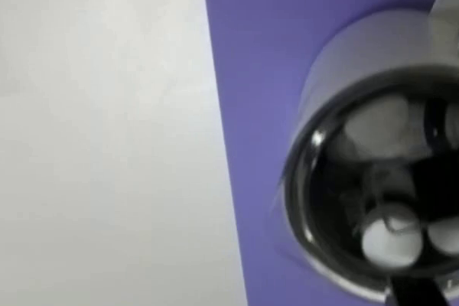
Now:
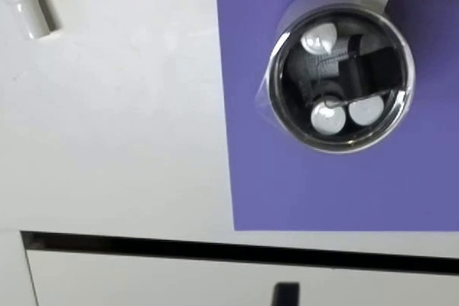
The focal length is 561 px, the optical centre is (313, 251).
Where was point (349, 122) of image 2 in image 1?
[429, 249]
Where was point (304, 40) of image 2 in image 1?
[351, 128]
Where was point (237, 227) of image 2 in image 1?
out of view
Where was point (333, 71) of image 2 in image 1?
[402, 175]
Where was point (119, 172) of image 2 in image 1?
[92, 275]
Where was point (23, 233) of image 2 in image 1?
out of view
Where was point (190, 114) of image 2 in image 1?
[182, 200]
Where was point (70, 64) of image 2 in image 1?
[8, 137]
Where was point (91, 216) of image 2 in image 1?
out of view
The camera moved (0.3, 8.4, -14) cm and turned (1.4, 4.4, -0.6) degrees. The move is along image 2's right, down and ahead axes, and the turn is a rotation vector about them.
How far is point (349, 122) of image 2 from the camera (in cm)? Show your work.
Match in image 1: (429, 249)
Lens distortion: small
Without the rotation = (429, 249) rotated by (-1.4, -4.4, 0.6) degrees = (385, 264)
Parallax in y = 264 - 122 = 142 px
Pixels from centre = 264 - 251 = 13 px
Depth = (focal length * move down - pixels from centre * move ahead) / parallax = (561 * 8.4 - 13 * (-14)) / 142 = (4712.4 - (-182)) / 142 = 4894.4 / 142 = 34.5 cm
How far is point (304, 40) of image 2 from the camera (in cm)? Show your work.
Match in image 1: (351, 128)
Lens distortion: small
Without the rotation = (351, 128) rotated by (-1.4, -4.4, 0.6) degrees = (309, 143)
Parallax in y = 143 - 40 = 103 px
Pixels from centre = 143 - 251 = -108 px
Depth = (focal length * move down - pixels from centre * move ahead) / parallax = (561 * 8.4 - (-108) * (-14)) / 103 = (4712.4 - 1512) / 103 = 3200.4 / 103 = 31.1 cm
